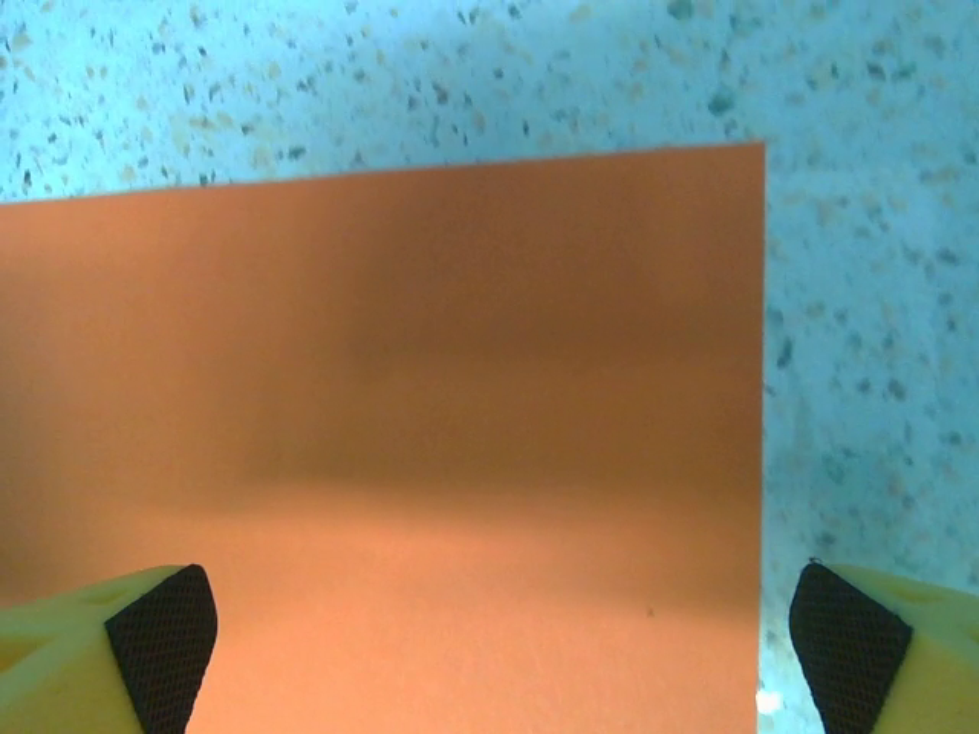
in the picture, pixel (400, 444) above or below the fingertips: above
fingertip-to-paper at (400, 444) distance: 0.037 meters
